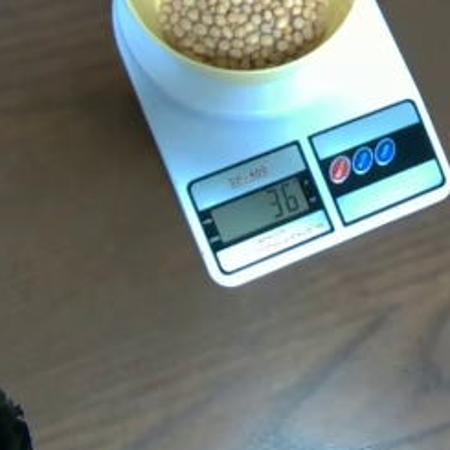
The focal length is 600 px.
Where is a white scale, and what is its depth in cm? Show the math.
Pixel: (302, 155)
Edge pixels: (156, 143), (395, 48)
Span in pixels = √((395 - 156)² + (143 - 48)²) = 257 px
Real span ≈ 14.9 cm
Depth = focal length × real span / span in pixels = 600 × 14.9 / 257 = 34.8 cm
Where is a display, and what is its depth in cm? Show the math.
Pixel: (278, 202)
Edge pixels: (217, 227), (303, 192)
Span in pixels = √((303 - 217)² + (227 - 192)²) = 93 px
Real span ≈ 5.1 cm
Depth = focal length × real span / span in pixels = 600 × 5.1 / 93 = 32.9 cm
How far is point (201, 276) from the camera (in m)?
0.34
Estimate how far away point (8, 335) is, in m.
0.32
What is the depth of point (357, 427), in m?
0.33
